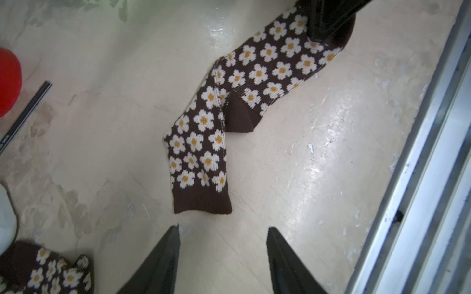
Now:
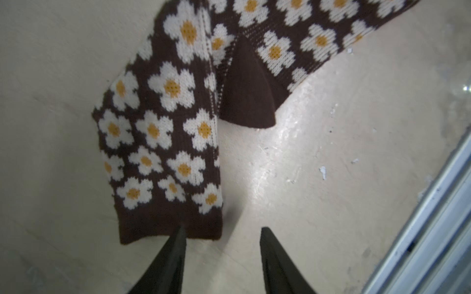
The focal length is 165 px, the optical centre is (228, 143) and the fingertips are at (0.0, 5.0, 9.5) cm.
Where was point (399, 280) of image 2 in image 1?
[396, 248]
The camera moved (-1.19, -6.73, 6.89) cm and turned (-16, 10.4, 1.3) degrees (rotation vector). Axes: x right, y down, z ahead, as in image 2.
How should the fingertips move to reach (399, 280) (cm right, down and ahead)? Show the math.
Match in image 1: (396, 248)
Lens distortion: small
With the camera's turn undone = (396, 248) rotated by (16, -10.4, -1.3) degrees = (332, 180)
Disparity in y = 180 - 280 = -100 px
Pixels from centre = 180 - 143 = 37 px
Depth = (focal length * move down - pixels from centre * move ahead) / disparity = (165 * (-6.73) - 37 * 6.89) / (-100) = (-1110.45 - 254.93) / (-100) = -1365.38 / (-100) = 13.7 cm
Right of the camera ≈ 14.3 cm
Down from the camera ≈ 10.7 cm
Offset = (right, down, depth) - fingertips = (14.3, 10.7, 13.7) - (0.0, 5.0, 9.5) = (14.3, 5.7, 4.2) cm
Between the fingers? no
